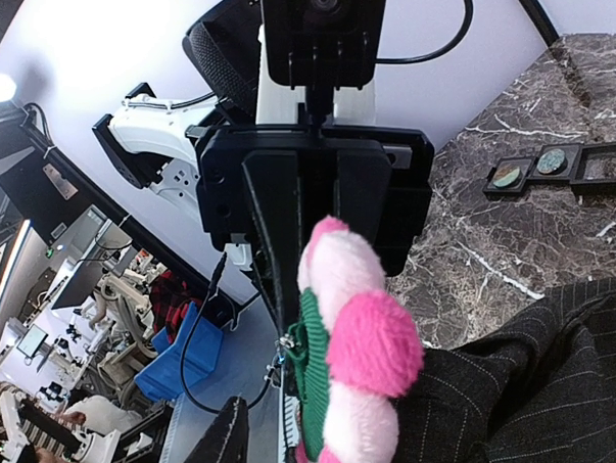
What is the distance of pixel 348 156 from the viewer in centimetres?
12.3

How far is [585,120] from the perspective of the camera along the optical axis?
14.62 inches

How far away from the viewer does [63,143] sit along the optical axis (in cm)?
65.0

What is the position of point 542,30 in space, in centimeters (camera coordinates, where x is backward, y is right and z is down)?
(-56.9, 52.7, -44.6)

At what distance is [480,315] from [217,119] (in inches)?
13.12

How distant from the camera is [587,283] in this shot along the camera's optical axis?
0.23 metres

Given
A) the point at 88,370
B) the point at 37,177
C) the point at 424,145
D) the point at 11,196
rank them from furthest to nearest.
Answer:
the point at 88,370 → the point at 37,177 → the point at 11,196 → the point at 424,145

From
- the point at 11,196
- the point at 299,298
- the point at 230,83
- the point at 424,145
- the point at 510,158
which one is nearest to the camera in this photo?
the point at 299,298

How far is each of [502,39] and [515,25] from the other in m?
0.06

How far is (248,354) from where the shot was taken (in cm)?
65.8

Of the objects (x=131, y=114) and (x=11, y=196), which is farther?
(x=11, y=196)

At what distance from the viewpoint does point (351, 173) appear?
11.9cm

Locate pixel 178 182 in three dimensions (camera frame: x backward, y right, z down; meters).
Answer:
(-0.452, -0.176, -0.067)

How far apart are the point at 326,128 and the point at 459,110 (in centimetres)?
61.3

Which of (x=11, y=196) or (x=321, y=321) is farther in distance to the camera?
(x=11, y=196)

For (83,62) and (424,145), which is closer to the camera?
(424,145)

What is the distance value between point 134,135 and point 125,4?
1.394ft

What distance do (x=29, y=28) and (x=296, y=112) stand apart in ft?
2.77

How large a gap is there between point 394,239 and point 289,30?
0.333 ft

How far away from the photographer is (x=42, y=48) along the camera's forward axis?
0.55 meters

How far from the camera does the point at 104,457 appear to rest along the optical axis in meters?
0.70

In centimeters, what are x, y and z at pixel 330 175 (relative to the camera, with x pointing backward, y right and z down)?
(-12.7, 0.8, -2.1)

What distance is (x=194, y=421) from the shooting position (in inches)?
24.09
